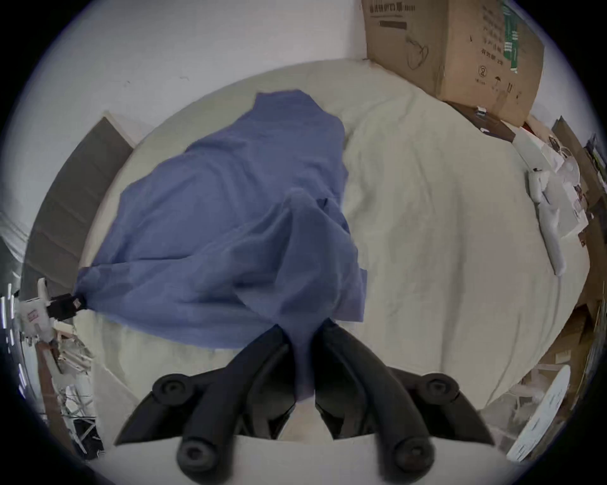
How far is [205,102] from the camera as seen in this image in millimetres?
558

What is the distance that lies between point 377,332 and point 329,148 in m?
0.242

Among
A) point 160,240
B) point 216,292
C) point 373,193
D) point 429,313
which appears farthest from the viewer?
point 160,240

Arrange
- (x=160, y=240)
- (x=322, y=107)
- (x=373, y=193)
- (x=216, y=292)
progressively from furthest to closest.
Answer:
(x=322, y=107), (x=160, y=240), (x=373, y=193), (x=216, y=292)

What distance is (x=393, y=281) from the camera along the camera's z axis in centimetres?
15.4

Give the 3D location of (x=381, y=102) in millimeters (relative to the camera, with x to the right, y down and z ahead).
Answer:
(168, -302, 285)

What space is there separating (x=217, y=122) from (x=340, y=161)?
394 millimetres

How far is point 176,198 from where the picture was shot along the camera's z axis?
0.253m

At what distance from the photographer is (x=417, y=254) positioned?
0.158 metres

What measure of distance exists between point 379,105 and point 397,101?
65 millimetres

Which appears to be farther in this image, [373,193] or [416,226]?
[373,193]

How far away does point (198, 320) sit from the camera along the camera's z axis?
0.517 ft

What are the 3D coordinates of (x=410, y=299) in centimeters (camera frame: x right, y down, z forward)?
(10.0, 5.3, 14.4)

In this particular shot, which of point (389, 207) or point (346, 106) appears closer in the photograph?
point (389, 207)

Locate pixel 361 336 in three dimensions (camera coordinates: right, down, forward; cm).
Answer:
(5.2, 8.4, 14.1)

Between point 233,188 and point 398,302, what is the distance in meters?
0.242

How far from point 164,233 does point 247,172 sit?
164 mm

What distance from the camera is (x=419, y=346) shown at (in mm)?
125

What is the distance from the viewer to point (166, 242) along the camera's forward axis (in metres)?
0.222

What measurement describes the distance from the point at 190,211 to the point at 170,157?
302mm

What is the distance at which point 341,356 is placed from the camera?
0.203ft

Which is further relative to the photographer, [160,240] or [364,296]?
[160,240]

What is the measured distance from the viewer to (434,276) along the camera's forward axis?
146 millimetres
